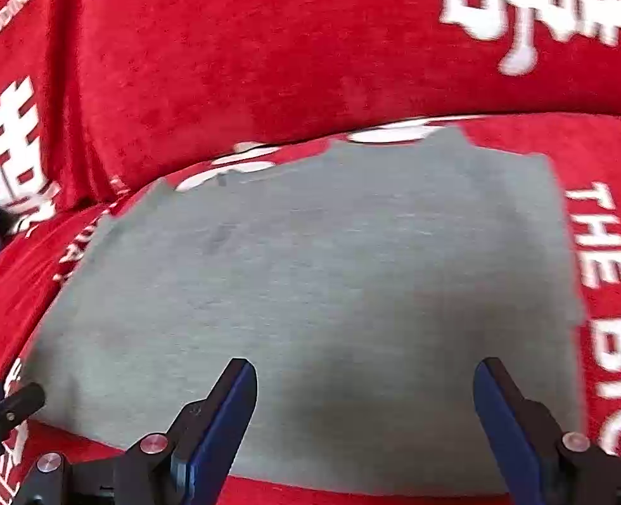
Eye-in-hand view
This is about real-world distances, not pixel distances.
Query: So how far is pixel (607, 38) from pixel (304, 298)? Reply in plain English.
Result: Straight line: 344 mm.
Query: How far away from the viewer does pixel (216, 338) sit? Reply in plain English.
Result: Its depth is about 239 mm.
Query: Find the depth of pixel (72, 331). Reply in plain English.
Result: It's roughly 292 mm from the lens.
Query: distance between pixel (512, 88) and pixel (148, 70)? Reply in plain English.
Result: ~387 mm
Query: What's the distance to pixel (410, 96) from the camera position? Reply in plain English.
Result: Estimated at 347 mm.
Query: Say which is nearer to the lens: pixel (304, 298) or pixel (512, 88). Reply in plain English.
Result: Going with pixel (304, 298).
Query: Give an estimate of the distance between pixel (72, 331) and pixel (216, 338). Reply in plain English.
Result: Straight line: 160 mm.
